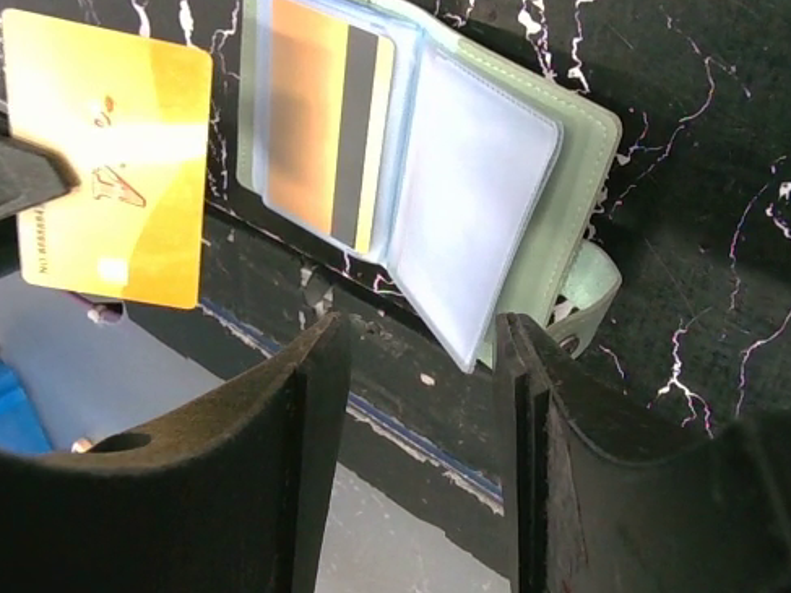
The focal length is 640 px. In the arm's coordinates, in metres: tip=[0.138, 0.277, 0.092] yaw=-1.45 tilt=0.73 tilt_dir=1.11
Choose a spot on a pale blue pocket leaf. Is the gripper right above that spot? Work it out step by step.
Pale blue pocket leaf: pixel (479, 221)
Where the gripper would land: (544, 231)
Gap right in the image ≈ -0.025 m
Gap up in the image ≈ -0.005 m
Image right, in the arm's axes = (cos(yaw), sin(yaw)) = (cos(-1.45), sin(-1.45)) = (0.121, -0.993)
Image up, in the arm's axes = (-sin(yaw), cos(yaw)) = (0.993, 0.121)
Move = gap right · image right + gap up · image up = -0.025 · (0.121, -0.993) + (-0.005) · (0.993, 0.121) = (-0.008, 0.024) m
New position = tip + move = (0.138, 0.277) + (-0.008, 0.024) = (0.130, 0.301) m
Distance to move = √((-0.008)² + 0.024²) = 0.025 m
Lined up (within 0.02 m)? 0.025 ≥ 0.02, so no
